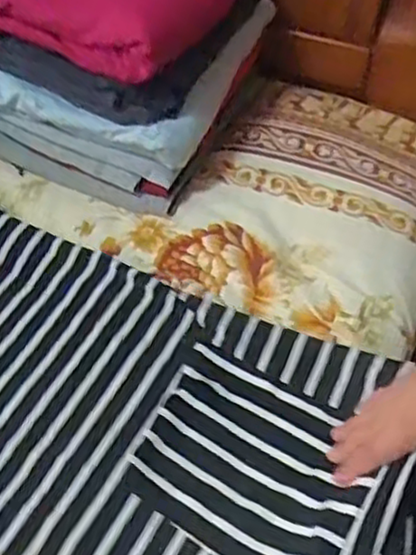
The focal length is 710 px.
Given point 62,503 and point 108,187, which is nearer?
point 62,503

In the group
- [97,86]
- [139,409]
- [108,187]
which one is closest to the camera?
[139,409]

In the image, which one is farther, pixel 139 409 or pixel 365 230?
pixel 365 230

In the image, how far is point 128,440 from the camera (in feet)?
1.725

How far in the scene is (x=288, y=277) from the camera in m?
0.625

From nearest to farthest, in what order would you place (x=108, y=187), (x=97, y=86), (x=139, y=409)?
1. (x=139, y=409)
2. (x=97, y=86)
3. (x=108, y=187)

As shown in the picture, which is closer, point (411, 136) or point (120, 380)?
point (120, 380)

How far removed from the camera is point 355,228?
0.644 metres

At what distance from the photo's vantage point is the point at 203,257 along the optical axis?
63.8 cm

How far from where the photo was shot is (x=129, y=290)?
24.12 inches

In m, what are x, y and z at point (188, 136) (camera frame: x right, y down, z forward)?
(-0.017, -0.121, 0.619)

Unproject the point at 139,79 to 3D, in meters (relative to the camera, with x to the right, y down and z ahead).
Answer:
(-0.056, -0.161, 0.584)

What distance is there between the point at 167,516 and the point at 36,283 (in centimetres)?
24.9

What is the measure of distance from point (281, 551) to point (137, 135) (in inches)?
14.29

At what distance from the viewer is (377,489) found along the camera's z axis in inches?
17.96

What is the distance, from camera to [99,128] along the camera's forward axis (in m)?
0.640

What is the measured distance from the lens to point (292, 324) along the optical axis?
606 millimetres

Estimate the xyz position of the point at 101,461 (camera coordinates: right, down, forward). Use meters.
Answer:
(-0.080, 0.138, 0.519)

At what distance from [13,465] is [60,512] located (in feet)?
0.185

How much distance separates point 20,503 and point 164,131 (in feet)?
1.083

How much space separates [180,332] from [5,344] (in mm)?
153

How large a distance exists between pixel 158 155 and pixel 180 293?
12.4 cm

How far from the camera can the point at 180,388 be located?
21.77 inches
